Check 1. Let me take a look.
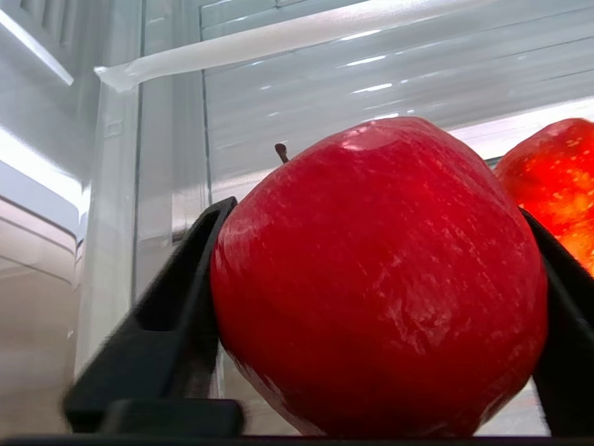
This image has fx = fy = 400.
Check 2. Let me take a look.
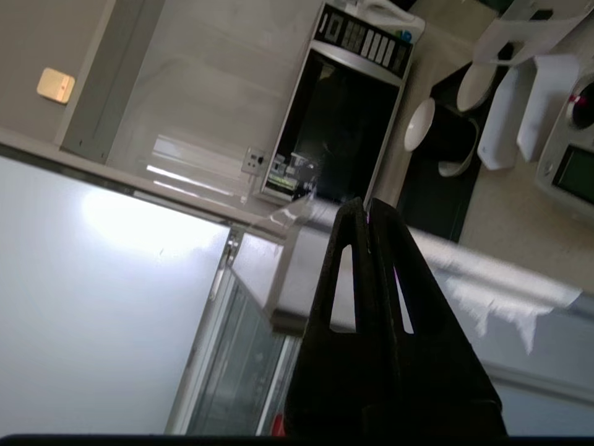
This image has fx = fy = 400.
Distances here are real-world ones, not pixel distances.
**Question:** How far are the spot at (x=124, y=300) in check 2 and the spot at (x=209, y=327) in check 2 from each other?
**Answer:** Around 149 mm.

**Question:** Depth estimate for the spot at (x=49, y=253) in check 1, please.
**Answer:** Close to 380 mm.

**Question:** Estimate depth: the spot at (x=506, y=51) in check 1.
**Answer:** Looks like 243 mm.

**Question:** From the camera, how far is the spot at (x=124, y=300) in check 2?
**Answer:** 705 mm or so.

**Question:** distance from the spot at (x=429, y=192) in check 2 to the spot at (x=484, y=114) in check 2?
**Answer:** 173 mm

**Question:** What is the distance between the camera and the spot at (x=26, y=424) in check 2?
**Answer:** Looks like 666 mm.

